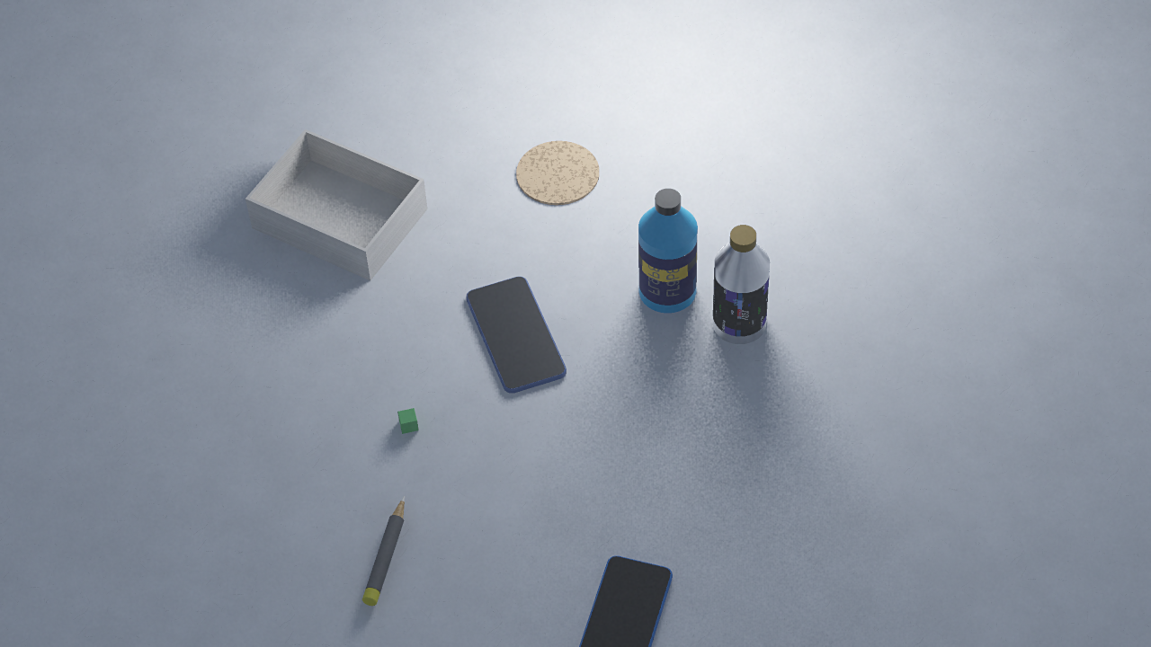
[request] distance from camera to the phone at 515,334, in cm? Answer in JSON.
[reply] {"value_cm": 263}
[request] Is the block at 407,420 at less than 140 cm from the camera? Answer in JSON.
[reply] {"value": false}
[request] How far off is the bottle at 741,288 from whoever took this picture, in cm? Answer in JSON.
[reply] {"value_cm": 254}
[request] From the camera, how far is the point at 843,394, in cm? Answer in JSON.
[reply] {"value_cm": 258}
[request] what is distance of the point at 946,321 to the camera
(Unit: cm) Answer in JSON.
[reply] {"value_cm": 264}
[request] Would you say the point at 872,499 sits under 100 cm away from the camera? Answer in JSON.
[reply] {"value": false}
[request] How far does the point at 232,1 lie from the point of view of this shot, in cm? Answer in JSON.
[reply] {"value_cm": 300}
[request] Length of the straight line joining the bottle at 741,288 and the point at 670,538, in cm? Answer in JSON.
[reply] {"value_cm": 30}
